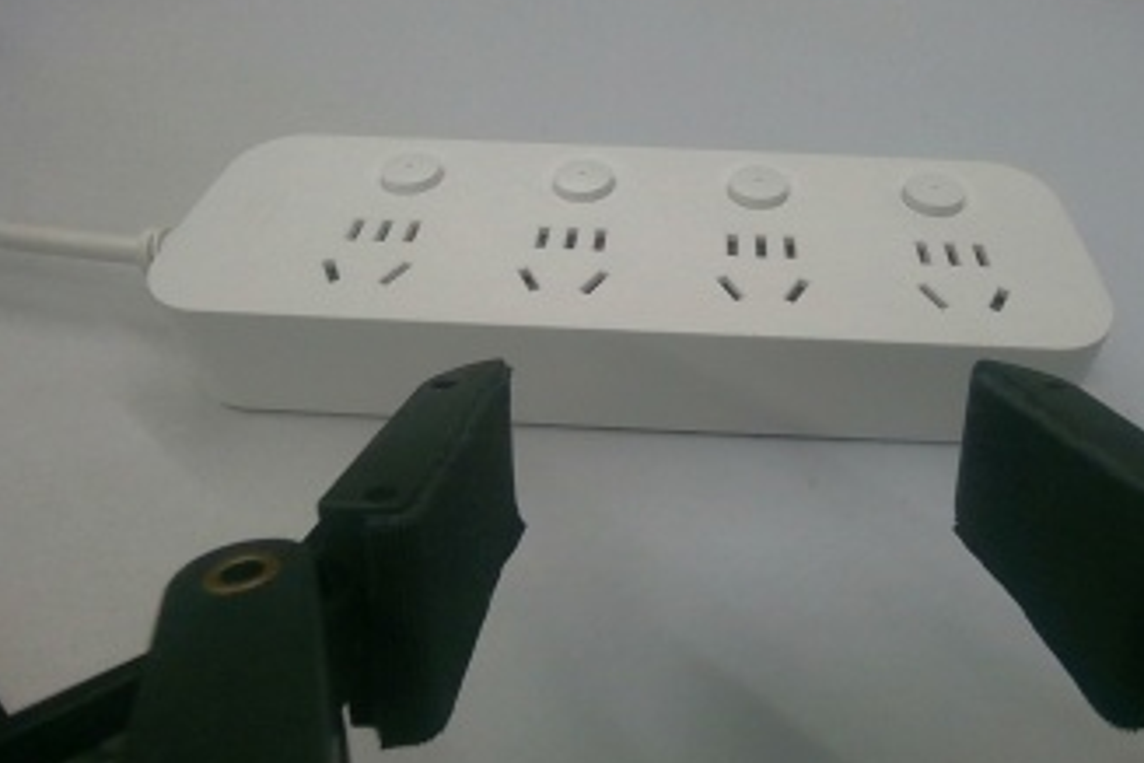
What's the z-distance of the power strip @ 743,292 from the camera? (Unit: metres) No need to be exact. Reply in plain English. The z-distance from the camera to the power strip @ 743,292 is 0.15m.
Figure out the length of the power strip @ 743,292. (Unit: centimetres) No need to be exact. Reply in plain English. Taking its longest dimension, the power strip @ 743,292 measures about 20cm.
